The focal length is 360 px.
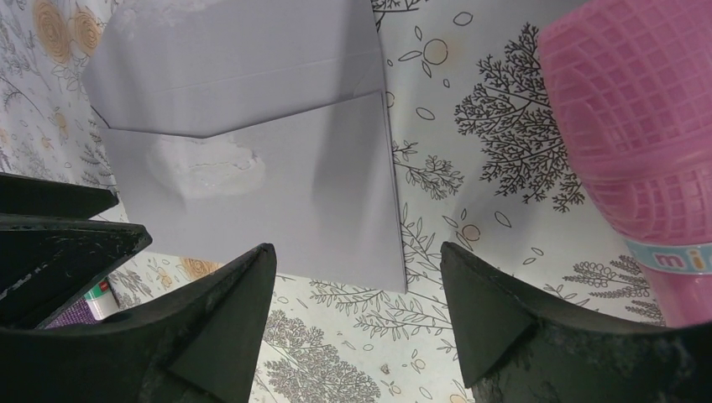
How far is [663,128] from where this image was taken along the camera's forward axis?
75mm

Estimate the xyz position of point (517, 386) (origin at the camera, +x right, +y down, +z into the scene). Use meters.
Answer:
(0.034, 0.039, 0.077)

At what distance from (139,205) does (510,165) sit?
9.85 inches

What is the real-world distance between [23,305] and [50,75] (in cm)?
17.6

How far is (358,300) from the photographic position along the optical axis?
0.19 m

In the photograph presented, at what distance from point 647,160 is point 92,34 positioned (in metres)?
0.28

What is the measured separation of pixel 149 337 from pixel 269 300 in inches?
3.10

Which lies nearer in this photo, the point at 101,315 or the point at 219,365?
the point at 219,365

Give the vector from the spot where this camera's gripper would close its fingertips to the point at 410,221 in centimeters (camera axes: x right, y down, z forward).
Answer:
(2.3, -1.1, 1.2)

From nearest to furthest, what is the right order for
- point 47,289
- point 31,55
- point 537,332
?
1. point 537,332
2. point 47,289
3. point 31,55

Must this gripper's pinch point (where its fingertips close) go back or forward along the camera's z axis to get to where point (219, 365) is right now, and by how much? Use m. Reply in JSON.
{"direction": "back", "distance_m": 0.058}

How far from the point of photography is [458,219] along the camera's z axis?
0.495ft

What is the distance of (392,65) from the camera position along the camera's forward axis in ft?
0.46

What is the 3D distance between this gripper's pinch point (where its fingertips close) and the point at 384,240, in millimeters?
26

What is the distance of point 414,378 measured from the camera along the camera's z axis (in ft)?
0.64

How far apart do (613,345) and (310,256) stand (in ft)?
0.53

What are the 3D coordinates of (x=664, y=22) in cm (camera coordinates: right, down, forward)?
(6.0, -3.6, 7.0)

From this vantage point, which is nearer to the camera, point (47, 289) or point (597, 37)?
point (597, 37)

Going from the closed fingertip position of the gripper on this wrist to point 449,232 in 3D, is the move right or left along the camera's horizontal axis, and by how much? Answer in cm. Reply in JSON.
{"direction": "right", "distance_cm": 3.9}

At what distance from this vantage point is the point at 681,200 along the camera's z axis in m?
0.08

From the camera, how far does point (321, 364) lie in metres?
0.23

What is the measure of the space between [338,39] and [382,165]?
0.180 feet

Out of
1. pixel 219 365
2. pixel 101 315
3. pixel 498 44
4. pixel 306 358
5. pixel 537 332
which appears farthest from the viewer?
pixel 101 315

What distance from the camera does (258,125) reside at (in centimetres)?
18.2

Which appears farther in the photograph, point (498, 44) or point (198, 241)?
point (198, 241)

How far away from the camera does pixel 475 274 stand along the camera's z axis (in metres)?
0.11

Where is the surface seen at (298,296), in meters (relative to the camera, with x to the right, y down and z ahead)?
(-0.036, 0.054, 0.216)
